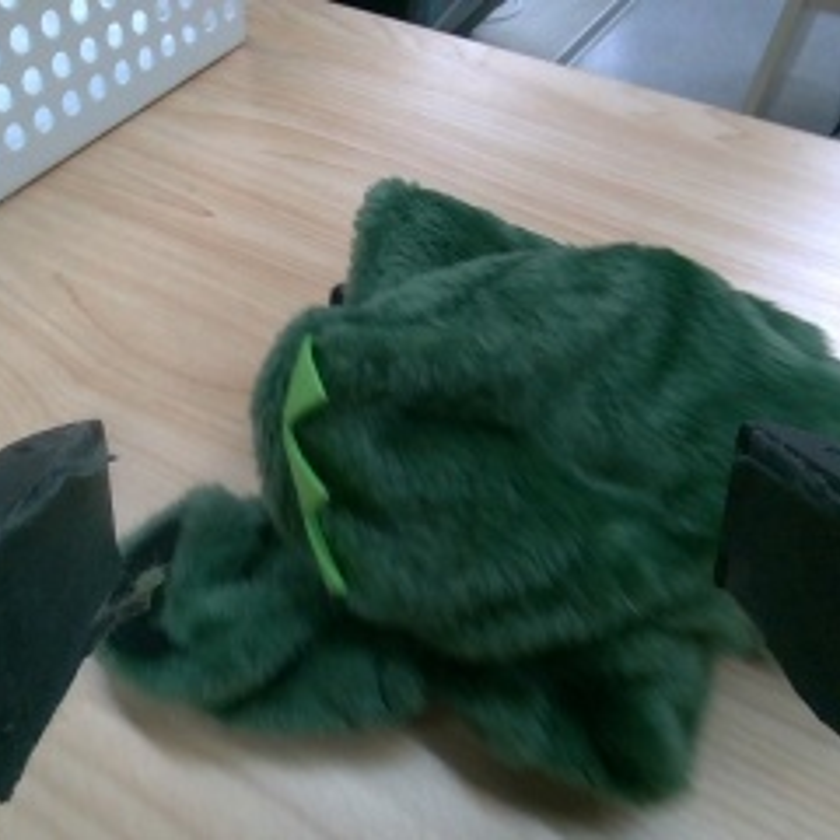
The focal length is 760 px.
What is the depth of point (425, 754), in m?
0.169
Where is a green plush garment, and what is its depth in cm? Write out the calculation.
Pixel: (530, 379)
Opposite edges: (368, 725), (690, 263)
Span in the image = √((690 - 368)² + (725 - 263)²) = 563 px
Real span ≈ 11.6 cm
Depth = focal length · real span / span in the image = 760 · 11.6 / 563 = 15.7 cm
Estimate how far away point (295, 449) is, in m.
0.151
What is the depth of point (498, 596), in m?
0.144
